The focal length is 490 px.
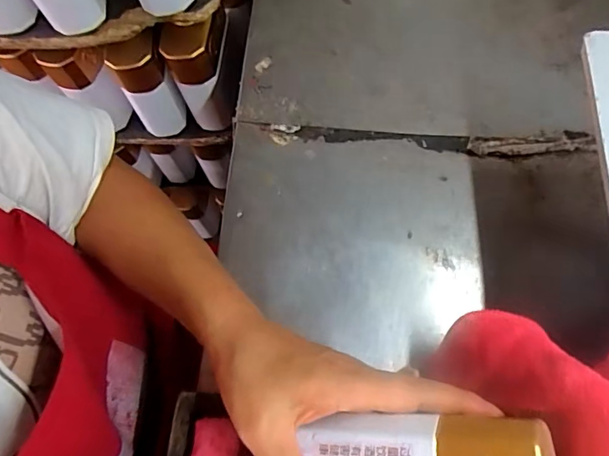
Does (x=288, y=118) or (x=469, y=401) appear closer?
(x=469, y=401)

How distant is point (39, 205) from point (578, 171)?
0.42 metres

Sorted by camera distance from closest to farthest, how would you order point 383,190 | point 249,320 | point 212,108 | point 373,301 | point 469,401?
point 469,401, point 249,320, point 373,301, point 383,190, point 212,108

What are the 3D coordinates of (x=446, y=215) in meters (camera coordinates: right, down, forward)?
(0.119, -0.011, 0.412)

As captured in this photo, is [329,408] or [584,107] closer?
[329,408]

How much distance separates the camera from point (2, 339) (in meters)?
0.27

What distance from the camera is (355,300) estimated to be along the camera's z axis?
383 mm

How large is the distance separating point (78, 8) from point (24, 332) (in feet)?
1.08

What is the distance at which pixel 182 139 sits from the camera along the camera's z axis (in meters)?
0.64

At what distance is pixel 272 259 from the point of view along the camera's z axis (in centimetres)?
39.1

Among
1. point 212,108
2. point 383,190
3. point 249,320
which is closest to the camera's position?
point 249,320

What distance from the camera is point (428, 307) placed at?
38.0 centimetres

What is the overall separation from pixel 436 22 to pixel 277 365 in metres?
0.40

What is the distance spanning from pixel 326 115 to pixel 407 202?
11.3 cm

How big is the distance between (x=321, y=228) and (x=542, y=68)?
267mm

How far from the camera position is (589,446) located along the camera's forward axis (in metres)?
0.22

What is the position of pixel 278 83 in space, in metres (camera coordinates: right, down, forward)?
(-0.025, -0.141, 0.475)

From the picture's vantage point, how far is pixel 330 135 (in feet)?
1.48

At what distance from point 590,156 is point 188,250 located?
1.154 ft

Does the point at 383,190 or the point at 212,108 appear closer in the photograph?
the point at 383,190

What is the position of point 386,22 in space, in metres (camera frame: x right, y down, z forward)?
(0.085, -0.212, 0.502)

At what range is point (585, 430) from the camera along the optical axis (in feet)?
0.73

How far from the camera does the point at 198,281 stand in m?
0.30
